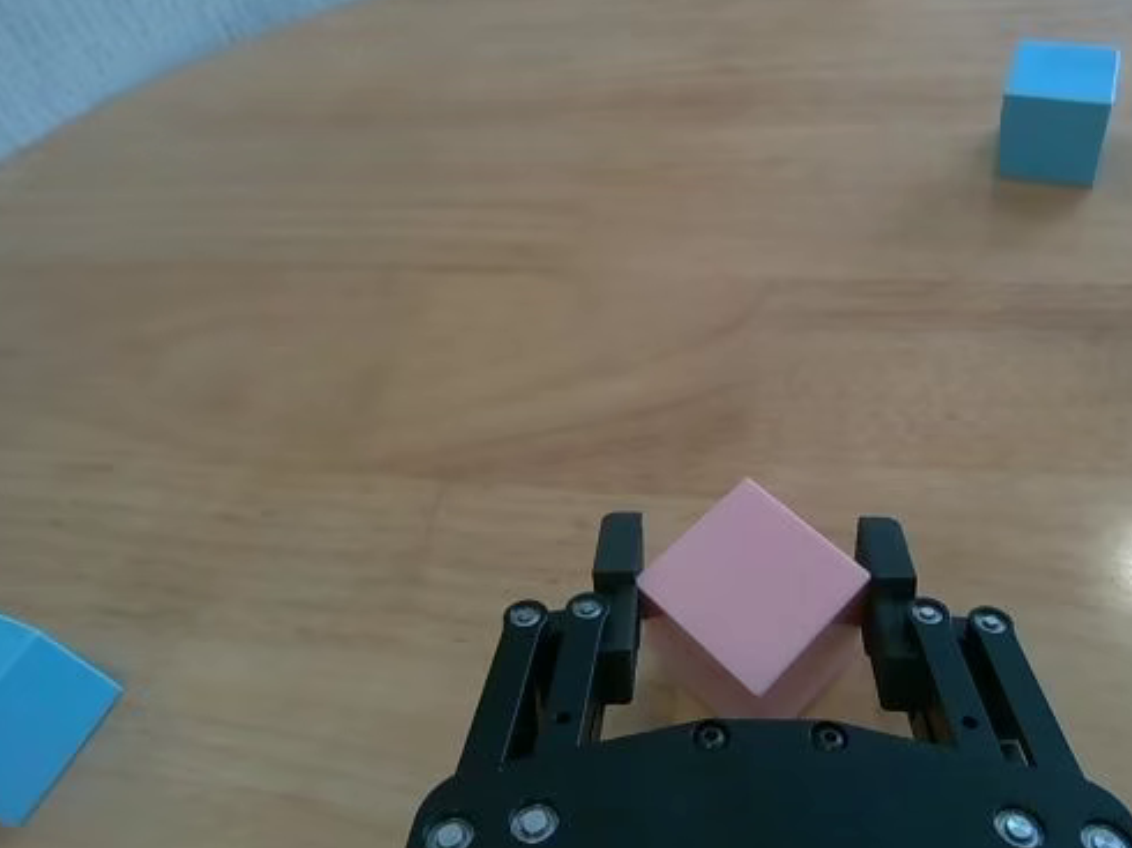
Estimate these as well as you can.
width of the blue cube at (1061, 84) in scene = 2.9 cm.
